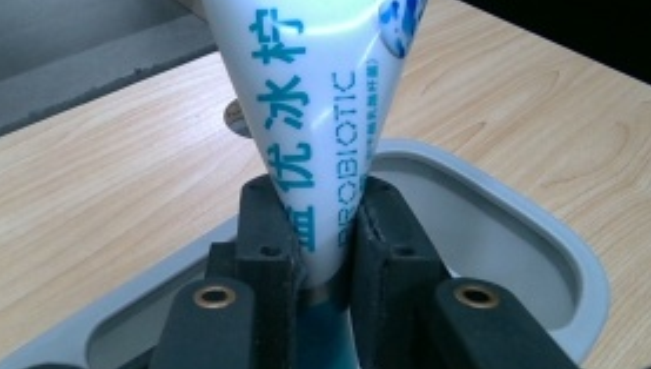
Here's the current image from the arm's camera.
depth from camera for the spot at pixel <252, 163>
(Unit: cm)
Answer:
Roughly 30.6 cm.
How much depth separates the spot at pixel <231, 306> from the spot at pixel <106, 106> in cm?
Answer:
I'd say 26.4 cm.
Camera distance of the spot at pixel <177, 38> in cm?
Answer:
Around 151.5 cm.
How far from the camera would you say the spot at pixel <109, 19> is in cm?
Answer:
Close to 156.4 cm.
